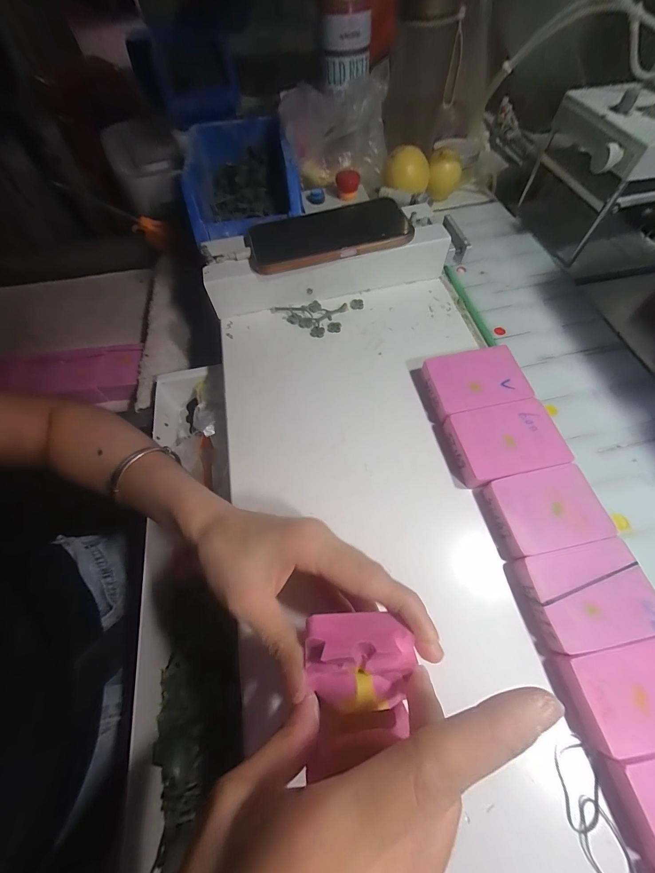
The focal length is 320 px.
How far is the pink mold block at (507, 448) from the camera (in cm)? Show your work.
Opposite edges: (451, 454), (555, 426)
Physical size ≈ 8.6 cm
Size in pixels = sqrt((555 - 451)^2 + (454 - 426)^2) = 108 px
Distance = focal length * physical size / size in pixels = 320 * 8.6 / 108 = 25.5 cm
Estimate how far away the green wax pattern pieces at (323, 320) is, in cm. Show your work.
Opposite edges: (282, 318), (363, 303)
Physical size ≈ 8.8 cm
Size in pixels = sqrt((363 - 282)^2 + (318 - 303)^2) = 82 px
Distance = focal length * physical size / size in pixels = 320 * 8.8 / 82 = 34.3 cm
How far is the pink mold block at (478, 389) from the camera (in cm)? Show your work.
Opposite edges: (428, 394), (521, 369)
Physical size ≈ 8.3 cm
Size in pixels = sqrt((521 - 428)^2 + (394 - 369)^2) = 96 px
Distance = focal length * physical size / size in pixels = 320 * 8.3 / 96 = 27.7 cm
